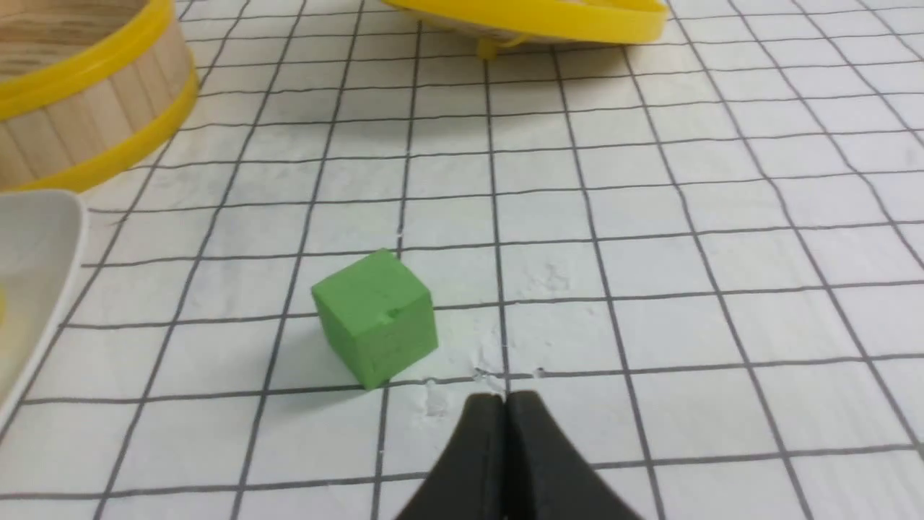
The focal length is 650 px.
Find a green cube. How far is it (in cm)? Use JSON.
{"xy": [373, 302], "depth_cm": 25.0}
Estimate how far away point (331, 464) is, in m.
0.242
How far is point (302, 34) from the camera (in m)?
0.514
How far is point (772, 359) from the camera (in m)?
0.268
